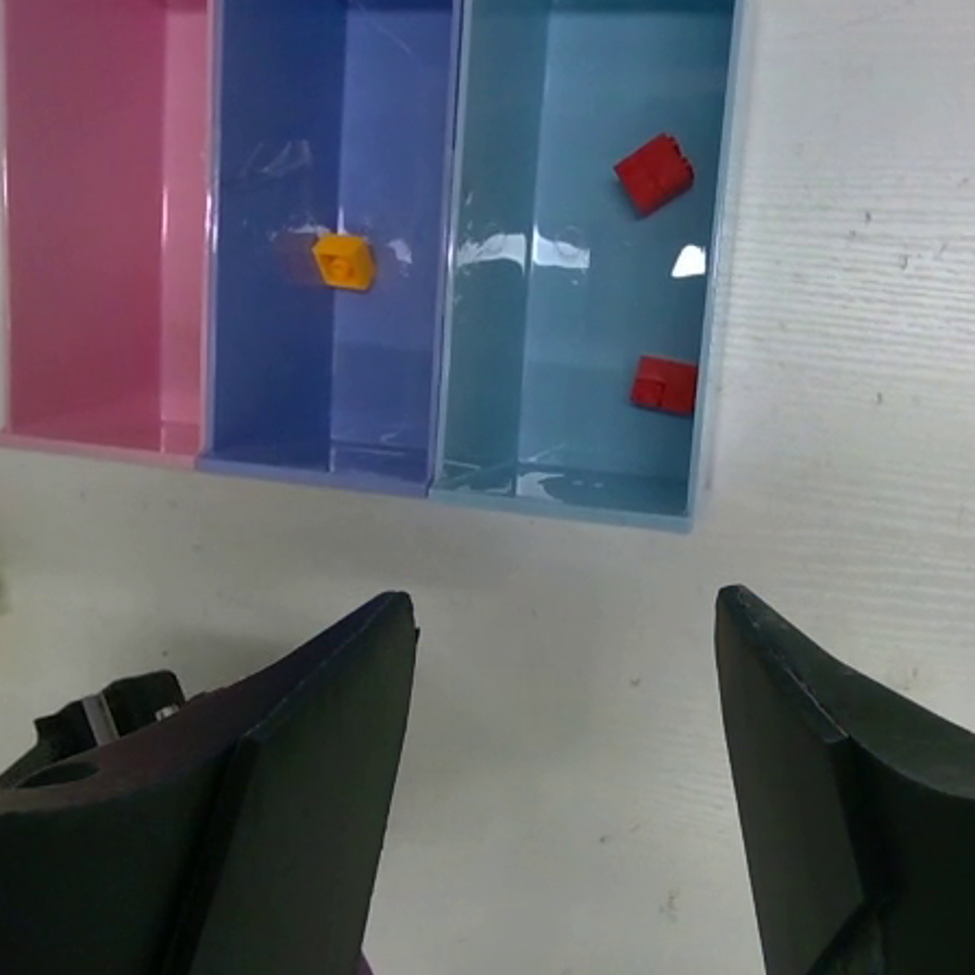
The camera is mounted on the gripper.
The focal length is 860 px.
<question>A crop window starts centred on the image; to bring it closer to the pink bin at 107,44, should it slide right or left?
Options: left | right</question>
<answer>left</answer>
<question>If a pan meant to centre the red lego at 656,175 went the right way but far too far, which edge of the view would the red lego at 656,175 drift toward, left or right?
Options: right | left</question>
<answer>left</answer>
